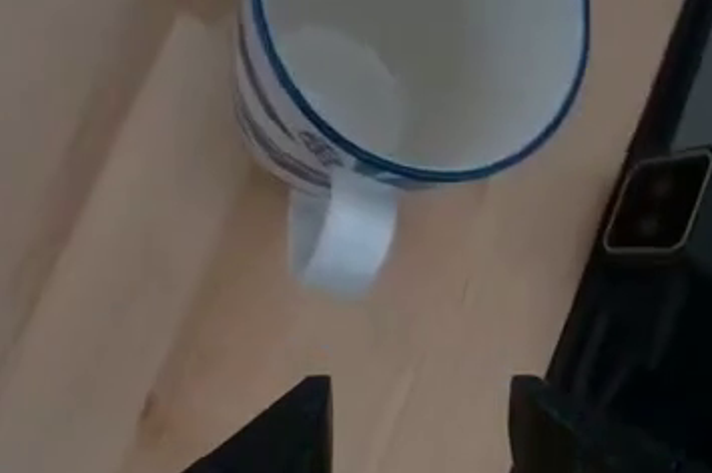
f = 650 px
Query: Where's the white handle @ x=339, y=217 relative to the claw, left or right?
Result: left
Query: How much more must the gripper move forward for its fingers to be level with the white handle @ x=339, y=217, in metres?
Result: 0.053
